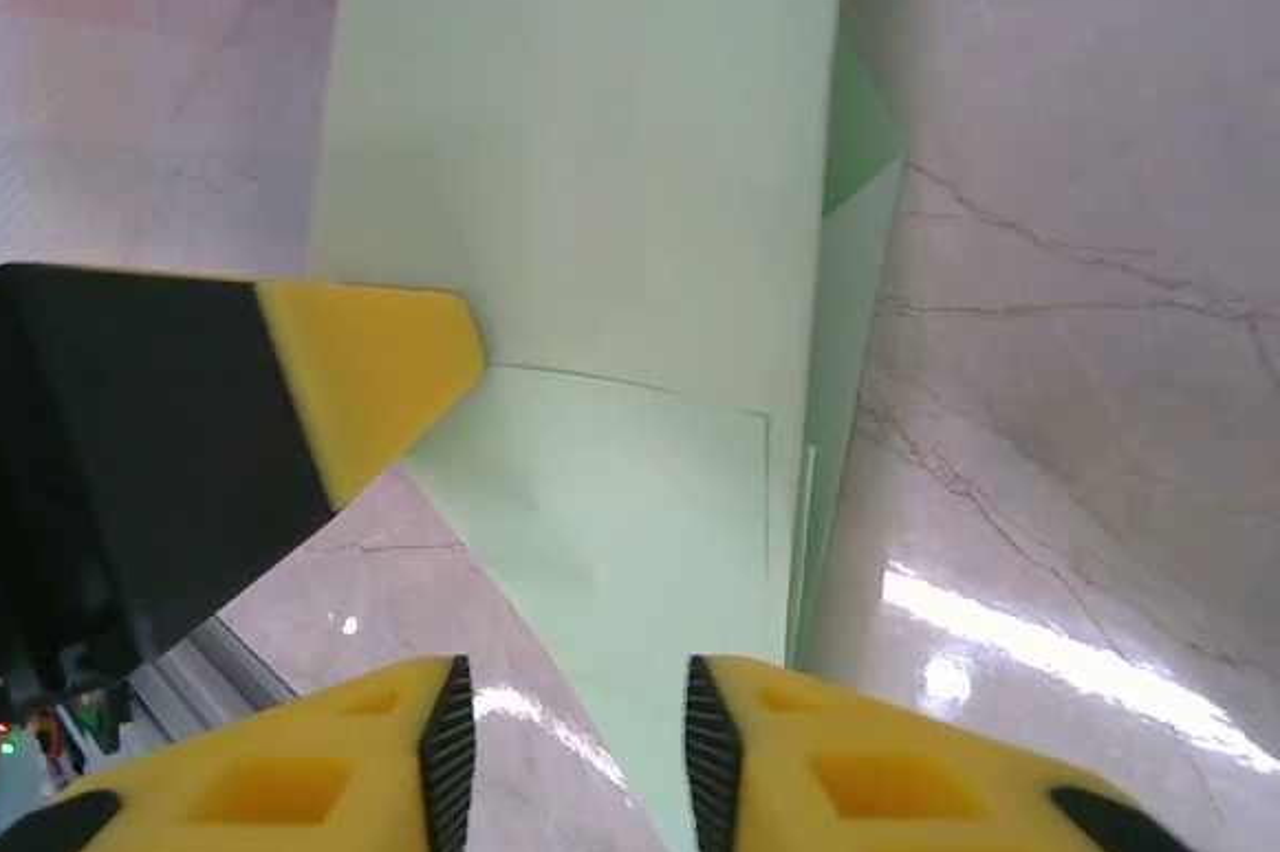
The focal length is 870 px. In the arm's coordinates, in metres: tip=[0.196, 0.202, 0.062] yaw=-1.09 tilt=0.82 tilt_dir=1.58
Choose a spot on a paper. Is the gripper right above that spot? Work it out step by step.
Paper: pixel (611, 500)
Going straight down, the gripper lands at: (824, 570)
Error right in the image: about -0.037 m
Error up in the image: about 0.006 m
Image right, in the arm's axes = (cos(yaw), sin(yaw)) = (cos(-1.09), sin(-1.09)) = (0.462, -0.887)
Image up, in the arm's axes = (-sin(yaw), cos(yaw)) = (0.887, 0.462)
Move = error right * image right + error up * image up = -0.037 * (0.462, -0.887) + 0.006 * (0.887, 0.462) = (-0.012, 0.036) m
Target = tip + move = (0.196, 0.202) + (-0.012, 0.036) = (0.184, 0.238) m
Distance to move = sqrt((-0.012)^2 + 0.036^2) = 0.038 m
Lined up (within 0.02 m)? 0.038 >= 0.02, so no
